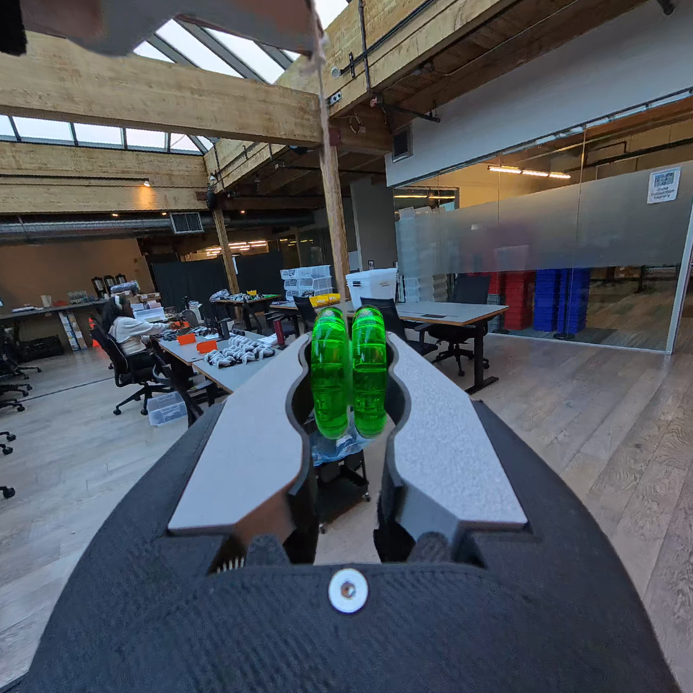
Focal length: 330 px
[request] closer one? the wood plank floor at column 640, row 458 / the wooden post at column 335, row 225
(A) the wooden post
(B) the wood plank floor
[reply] B
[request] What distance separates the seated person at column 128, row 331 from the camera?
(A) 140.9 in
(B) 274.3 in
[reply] A
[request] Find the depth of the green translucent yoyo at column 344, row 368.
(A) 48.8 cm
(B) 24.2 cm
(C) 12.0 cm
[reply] C
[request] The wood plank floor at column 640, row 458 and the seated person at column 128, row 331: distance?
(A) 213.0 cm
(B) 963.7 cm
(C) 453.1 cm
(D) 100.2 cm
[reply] C
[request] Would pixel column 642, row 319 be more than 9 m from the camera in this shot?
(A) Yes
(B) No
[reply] B
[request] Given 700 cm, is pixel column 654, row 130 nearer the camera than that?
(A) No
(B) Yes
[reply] B
